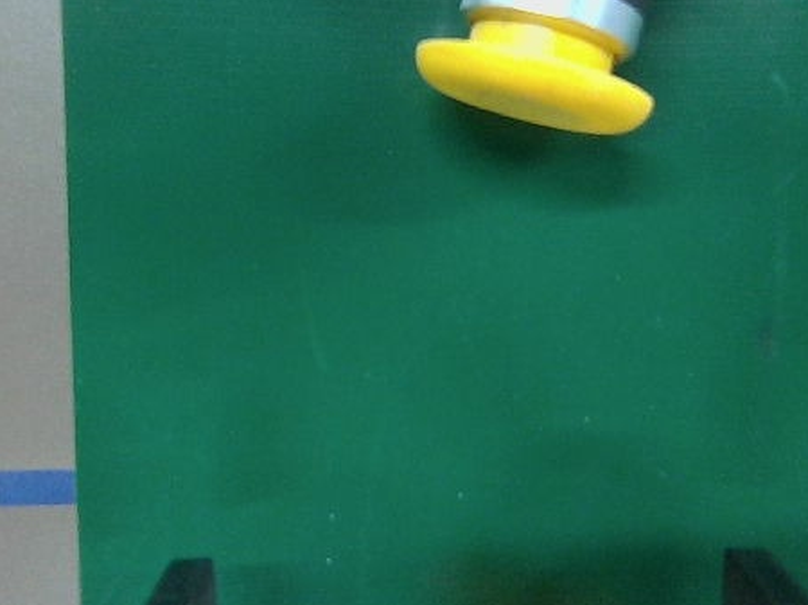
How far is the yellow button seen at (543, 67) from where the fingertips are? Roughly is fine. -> 4 inches
